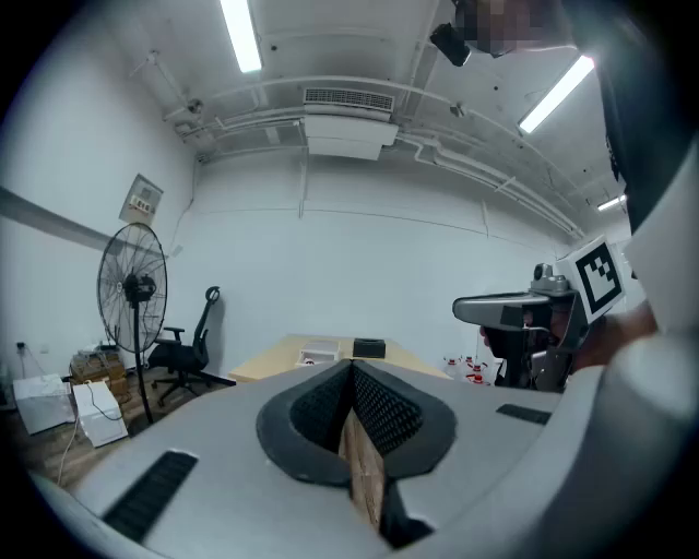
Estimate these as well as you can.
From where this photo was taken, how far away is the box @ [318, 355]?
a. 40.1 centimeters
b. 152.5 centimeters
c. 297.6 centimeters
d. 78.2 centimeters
d
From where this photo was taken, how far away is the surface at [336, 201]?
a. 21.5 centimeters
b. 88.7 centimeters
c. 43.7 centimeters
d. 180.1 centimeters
d
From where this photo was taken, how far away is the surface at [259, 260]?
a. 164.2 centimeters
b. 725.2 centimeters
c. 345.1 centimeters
a
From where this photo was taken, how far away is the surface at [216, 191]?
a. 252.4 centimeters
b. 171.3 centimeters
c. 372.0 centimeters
b
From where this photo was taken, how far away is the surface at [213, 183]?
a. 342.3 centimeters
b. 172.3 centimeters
b
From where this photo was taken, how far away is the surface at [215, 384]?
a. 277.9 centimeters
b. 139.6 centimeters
b
